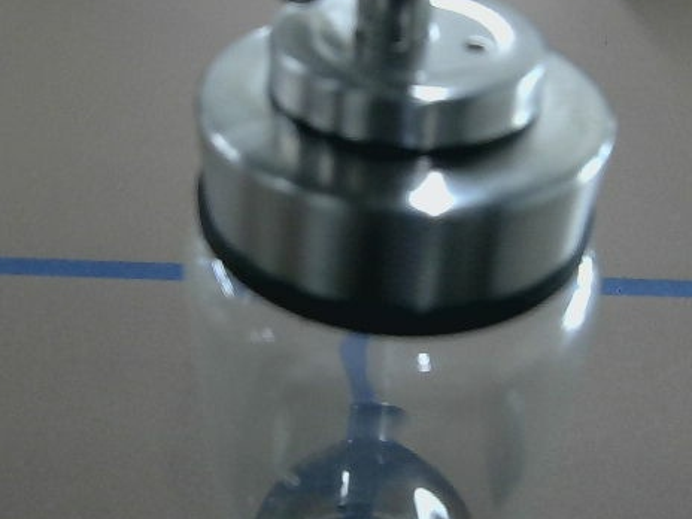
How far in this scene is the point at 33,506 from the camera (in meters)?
0.217

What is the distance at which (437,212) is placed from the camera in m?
0.078

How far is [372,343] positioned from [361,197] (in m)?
0.097

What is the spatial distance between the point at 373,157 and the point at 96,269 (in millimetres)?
241

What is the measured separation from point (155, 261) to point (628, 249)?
8.32 inches

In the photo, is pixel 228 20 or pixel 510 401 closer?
pixel 510 401

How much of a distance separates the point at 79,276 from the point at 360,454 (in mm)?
161

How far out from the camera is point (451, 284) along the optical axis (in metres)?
0.085

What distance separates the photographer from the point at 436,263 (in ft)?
0.269

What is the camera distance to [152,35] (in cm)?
45.2

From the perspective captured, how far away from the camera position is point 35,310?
274 millimetres

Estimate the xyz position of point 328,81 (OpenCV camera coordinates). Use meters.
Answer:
(-0.002, -0.020, 0.076)

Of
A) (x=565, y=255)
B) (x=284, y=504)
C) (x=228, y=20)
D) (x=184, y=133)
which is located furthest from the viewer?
(x=228, y=20)

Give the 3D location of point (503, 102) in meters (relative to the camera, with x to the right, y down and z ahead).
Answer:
(0.019, -0.019, 0.080)

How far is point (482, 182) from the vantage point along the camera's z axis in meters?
0.082

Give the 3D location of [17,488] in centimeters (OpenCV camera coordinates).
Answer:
(-10.2, 7.1, 22.0)

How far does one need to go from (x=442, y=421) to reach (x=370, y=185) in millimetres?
147

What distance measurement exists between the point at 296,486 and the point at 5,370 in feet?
0.417

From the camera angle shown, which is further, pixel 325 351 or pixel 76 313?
pixel 76 313

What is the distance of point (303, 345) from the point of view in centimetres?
16.8

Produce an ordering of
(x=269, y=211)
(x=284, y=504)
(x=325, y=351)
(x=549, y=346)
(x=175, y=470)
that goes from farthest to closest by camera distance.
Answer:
(x=549, y=346) > (x=175, y=470) > (x=284, y=504) > (x=325, y=351) > (x=269, y=211)

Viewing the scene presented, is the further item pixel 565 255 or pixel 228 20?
pixel 228 20

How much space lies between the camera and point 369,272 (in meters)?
0.081
